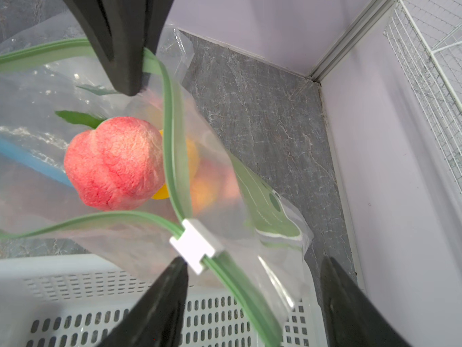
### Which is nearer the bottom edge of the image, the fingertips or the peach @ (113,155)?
the fingertips

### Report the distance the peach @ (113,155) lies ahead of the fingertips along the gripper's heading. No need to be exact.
3 cm

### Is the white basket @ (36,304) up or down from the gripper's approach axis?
down

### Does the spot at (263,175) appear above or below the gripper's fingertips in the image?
above

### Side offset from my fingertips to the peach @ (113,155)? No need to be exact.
left by 6 cm

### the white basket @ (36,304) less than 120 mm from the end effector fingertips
no

